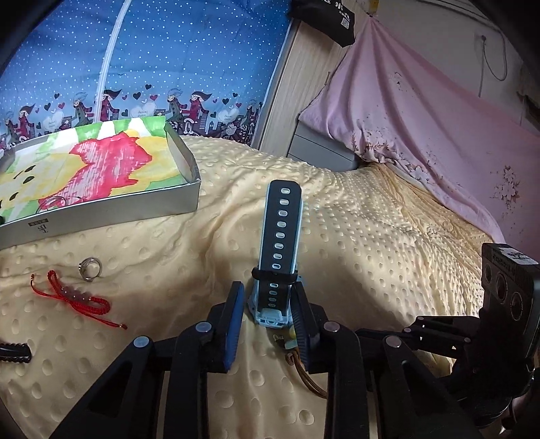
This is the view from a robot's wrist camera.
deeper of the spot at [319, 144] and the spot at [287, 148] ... The spot at [287, 148]
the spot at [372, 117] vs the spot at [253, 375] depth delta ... 75.1 cm
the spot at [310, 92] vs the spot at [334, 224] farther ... The spot at [310, 92]
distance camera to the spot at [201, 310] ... 13.4 cm
